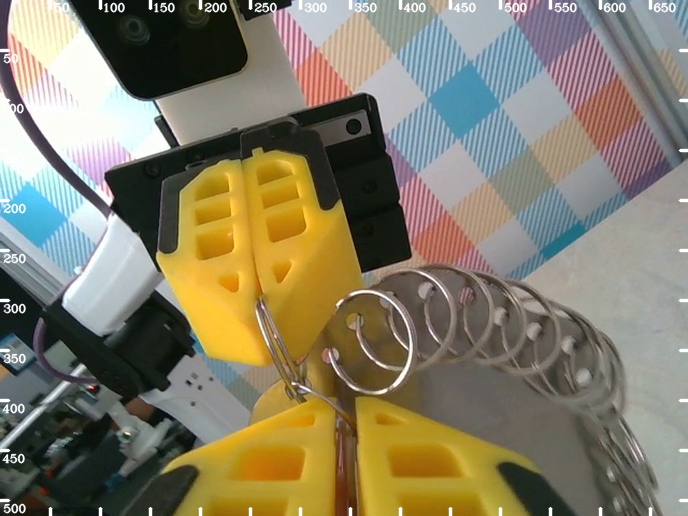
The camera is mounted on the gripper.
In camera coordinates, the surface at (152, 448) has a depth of 133.8 centimetres.
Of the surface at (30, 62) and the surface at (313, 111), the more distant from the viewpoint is the surface at (30, 62).
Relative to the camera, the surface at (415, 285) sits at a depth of 10.4 centimetres.
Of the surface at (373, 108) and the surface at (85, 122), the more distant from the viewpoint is the surface at (85, 122).
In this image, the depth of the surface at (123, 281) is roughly 34.9 centimetres.
